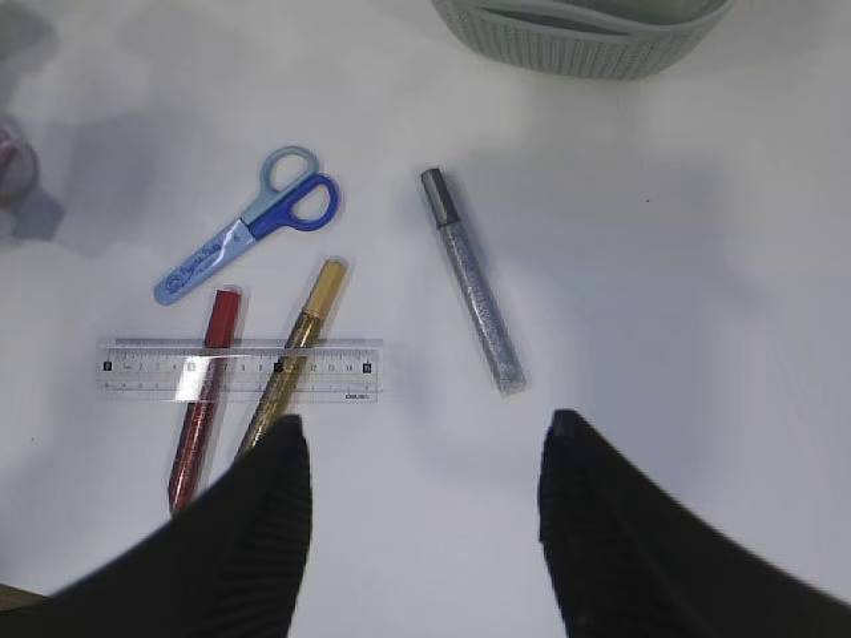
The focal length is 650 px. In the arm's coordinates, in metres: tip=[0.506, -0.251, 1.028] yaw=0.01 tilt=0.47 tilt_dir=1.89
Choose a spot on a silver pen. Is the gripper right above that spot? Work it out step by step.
Silver pen: pixel (500, 355)
Going straight down, the gripper lands at: (479, 346)
Gap right in the picture ≈ 0.011 m
Gap up in the picture ≈ -0.004 m
Picture right, in the arm's axes = (cos(yaw), sin(yaw)) = (cos(0.01), sin(0.01)) = (1.000, 0.010)
Picture up, in the arm's axes = (-sin(yaw), cos(yaw)) = (-0.010, 1.000)
Move = gap right × picture right + gap up × picture up = 0.011 × (1.000, 0.010) + (-0.004) × (-0.010, 1.000) = (0.011, -0.004) m
Target = tip + move = (0.506, -0.251) + (0.011, -0.004) = (0.517, -0.255) m
Length of the move = √(0.011² + (-0.004)²) = 0.012 m
Lined up (within 0.02 m)? 0.012 < 0.02, so yes
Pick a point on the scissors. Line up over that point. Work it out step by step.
Scissors: pixel (270, 212)
Going straight down, the gripper lands at: (479, 346)
Gap right in the picture ≈ -0.120 m
Gap up in the picture ≈ 0.076 m
Picture right, in the arm's axes = (cos(yaw), sin(yaw)) = (cos(0.01), sin(0.01)) = (1.000, 0.010)
Picture up, in the arm's axes = (-sin(yaw), cos(yaw)) = (-0.010, 1.000)
Move = gap right × picture right + gap up × picture up = -0.120 × (1.000, 0.010) + 0.076 × (-0.010, 1.000) = (-0.121, 0.075) m
Target = tip + move = (0.506, -0.251) + (-0.121, 0.075) = (0.385, -0.176) m
Length of the move = √((-0.121)² + 0.075²) = 0.142 m
Lined up before moving (within 0.02 m)? 0.142 ≥ 0.02, so no
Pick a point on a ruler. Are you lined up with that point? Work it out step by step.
Ruler: pixel (137, 368)
Going straight down, the gripper lands at: (479, 346)
Gap right in the picture ≈ -0.198 m
Gap up in the picture ≈ -0.014 m
Picture right, in the arm's axes = (cos(yaw), sin(yaw)) = (cos(0.01), sin(0.01)) = (1.000, 0.010)
Picture up, in the arm's axes = (-sin(yaw), cos(yaw)) = (-0.010, 1.000)
Move = gap right × picture right + gap up × picture up = -0.198 × (1.000, 0.010) + (-0.014) × (-0.010, 1.000) = (-0.198, -0.016) m
Target = tip + move = (0.506, -0.251) + (-0.198, -0.016) = (0.308, -0.267) m
Length of the move = √((-0.198)² + (-0.016)²) = 0.199 m
Lined up (within 0.02 m)? 0.199 ≥ 0.02, so no
